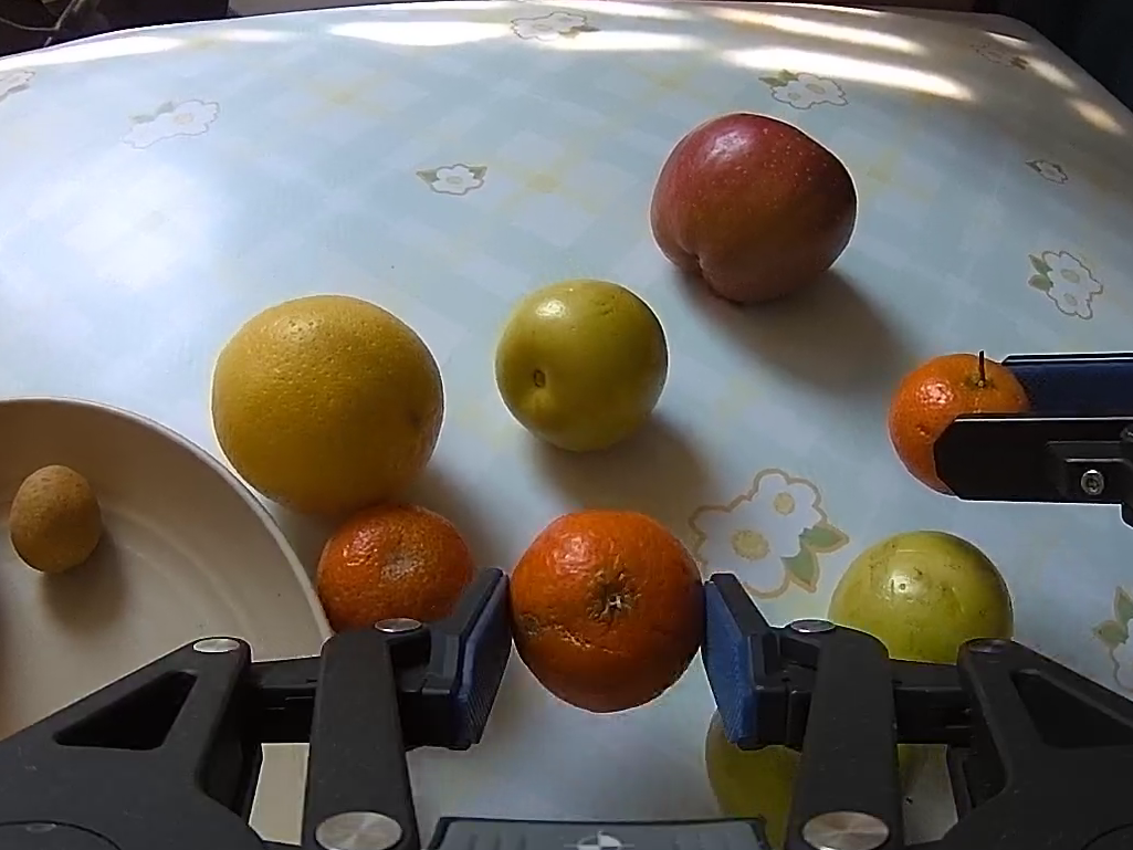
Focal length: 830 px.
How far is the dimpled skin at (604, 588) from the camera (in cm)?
15.2
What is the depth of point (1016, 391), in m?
0.180
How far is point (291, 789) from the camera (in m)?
0.158
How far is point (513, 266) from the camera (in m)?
0.289
